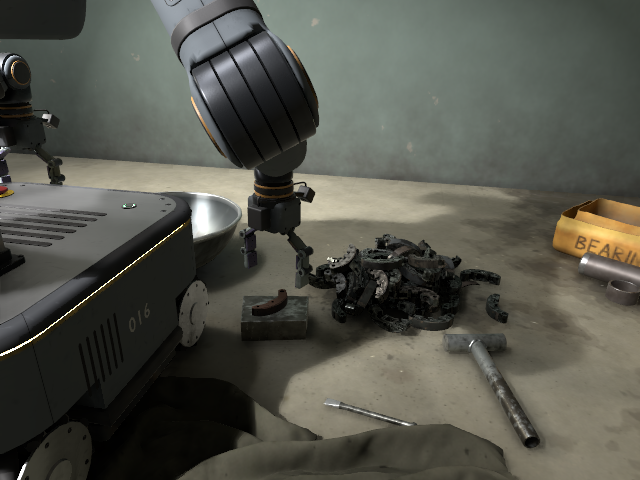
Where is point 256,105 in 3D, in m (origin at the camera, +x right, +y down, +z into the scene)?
(-0.048, -0.102, 0.352)

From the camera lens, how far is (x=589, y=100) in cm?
154.6

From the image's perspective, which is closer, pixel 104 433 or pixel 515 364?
pixel 104 433

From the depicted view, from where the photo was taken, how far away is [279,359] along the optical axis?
76.3 centimetres

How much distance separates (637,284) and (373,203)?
2.498ft

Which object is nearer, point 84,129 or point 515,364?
point 515,364

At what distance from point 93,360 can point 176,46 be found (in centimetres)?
33.8

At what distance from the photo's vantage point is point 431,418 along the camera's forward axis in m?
0.65

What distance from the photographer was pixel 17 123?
0.85 meters

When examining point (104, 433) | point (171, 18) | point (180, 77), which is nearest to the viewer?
point (171, 18)

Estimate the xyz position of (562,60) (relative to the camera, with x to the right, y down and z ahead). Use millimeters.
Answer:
(794, -587, 1517)

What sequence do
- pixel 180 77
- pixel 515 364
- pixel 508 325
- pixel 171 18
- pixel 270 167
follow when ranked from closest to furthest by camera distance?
pixel 171 18
pixel 270 167
pixel 515 364
pixel 508 325
pixel 180 77

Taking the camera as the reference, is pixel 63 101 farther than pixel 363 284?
Yes

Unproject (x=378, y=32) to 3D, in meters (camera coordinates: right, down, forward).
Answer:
(0.201, -0.712, 1.590)

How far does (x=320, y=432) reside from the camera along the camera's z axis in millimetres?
622

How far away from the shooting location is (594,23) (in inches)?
57.53

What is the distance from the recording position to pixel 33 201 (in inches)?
27.97

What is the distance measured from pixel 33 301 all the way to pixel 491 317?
756 millimetres

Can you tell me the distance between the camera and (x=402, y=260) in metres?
0.92

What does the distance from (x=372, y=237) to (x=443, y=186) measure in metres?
0.59

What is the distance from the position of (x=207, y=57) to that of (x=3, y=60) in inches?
26.05

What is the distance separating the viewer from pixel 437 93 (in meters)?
1.63

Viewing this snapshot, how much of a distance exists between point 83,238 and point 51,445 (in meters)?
0.24
